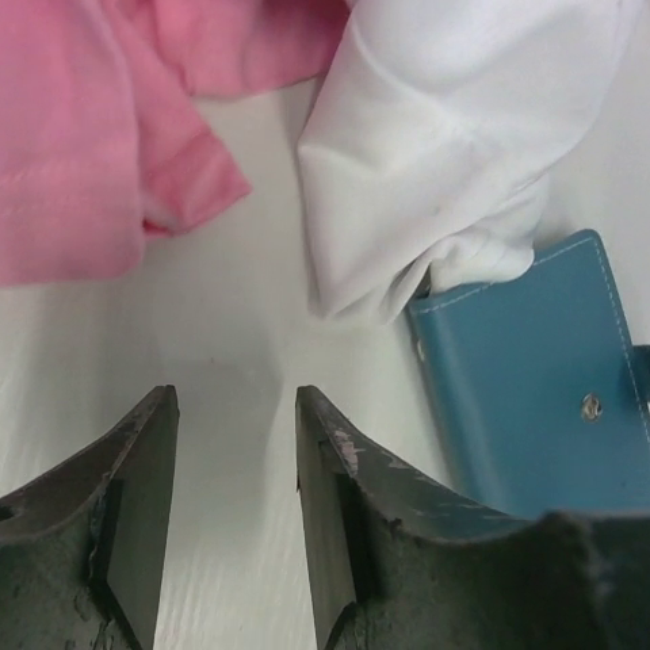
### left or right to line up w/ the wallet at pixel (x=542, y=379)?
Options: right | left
right

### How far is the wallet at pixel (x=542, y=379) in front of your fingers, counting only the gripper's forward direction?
0.017 m.

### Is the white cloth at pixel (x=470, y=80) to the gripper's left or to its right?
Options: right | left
right

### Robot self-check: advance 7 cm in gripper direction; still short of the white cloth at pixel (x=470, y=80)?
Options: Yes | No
No

